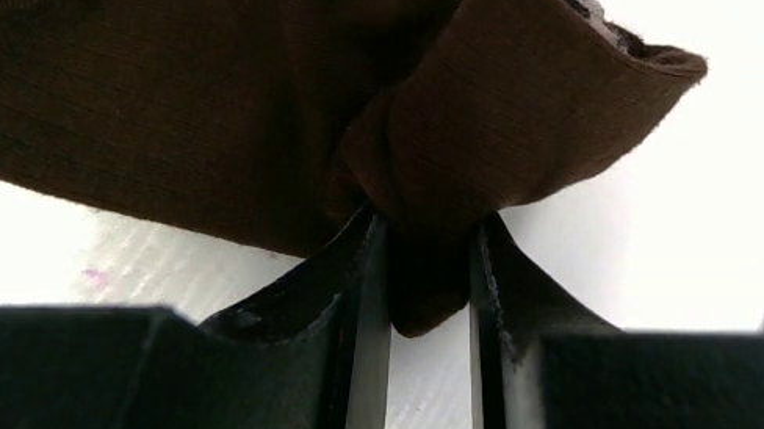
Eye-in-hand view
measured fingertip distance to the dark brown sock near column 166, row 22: 7.4 centimeters
